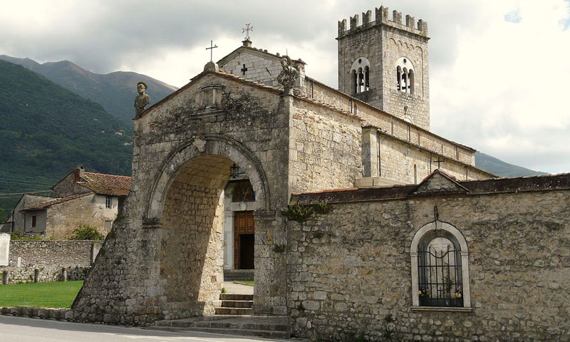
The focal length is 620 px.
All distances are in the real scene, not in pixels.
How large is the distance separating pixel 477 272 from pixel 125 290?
31.4 feet

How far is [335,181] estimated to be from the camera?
1648 cm

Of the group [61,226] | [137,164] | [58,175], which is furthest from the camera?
[58,175]

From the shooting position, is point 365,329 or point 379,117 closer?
point 365,329

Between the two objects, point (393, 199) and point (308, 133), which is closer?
point (393, 199)

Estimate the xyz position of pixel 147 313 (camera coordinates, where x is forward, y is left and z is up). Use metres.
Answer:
(16.42, 3.68, -3.81)

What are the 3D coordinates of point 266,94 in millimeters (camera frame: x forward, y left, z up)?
(15688, 463, 1952)

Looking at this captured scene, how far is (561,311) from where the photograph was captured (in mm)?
11016

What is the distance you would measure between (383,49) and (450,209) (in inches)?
1268

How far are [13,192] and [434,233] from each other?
64180mm

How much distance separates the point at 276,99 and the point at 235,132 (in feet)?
4.78

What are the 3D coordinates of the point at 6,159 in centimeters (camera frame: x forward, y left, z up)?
(7312, 3306, 131)

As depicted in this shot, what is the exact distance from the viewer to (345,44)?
45250 mm

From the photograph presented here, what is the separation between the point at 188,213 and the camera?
58.5 feet

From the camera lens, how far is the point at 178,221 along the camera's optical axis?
1748cm

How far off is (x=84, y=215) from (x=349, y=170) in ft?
104

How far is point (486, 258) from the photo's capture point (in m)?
11.8

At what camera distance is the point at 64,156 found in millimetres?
75375

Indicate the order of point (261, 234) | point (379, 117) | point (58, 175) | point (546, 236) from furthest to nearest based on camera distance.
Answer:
point (58, 175) > point (379, 117) > point (261, 234) > point (546, 236)

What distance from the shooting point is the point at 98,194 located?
148 ft

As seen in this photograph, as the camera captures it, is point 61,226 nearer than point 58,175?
Yes

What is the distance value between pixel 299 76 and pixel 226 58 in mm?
5669

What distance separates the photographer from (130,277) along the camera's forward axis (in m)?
16.9
